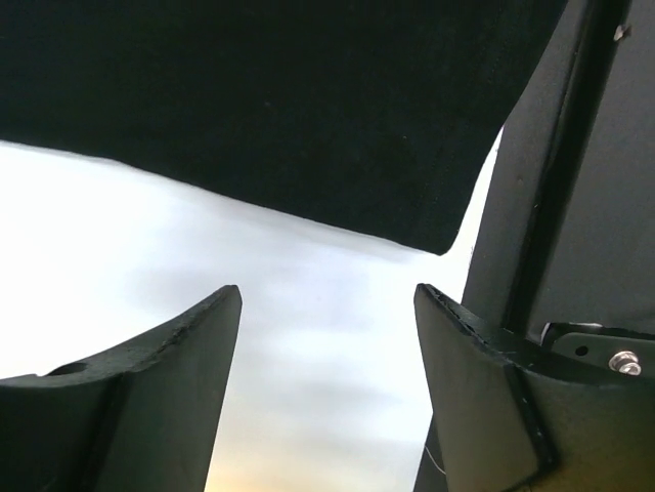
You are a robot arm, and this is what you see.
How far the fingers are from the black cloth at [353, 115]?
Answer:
~81 millimetres
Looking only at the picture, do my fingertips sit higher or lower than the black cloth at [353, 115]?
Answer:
lower
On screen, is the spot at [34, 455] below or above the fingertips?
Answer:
below
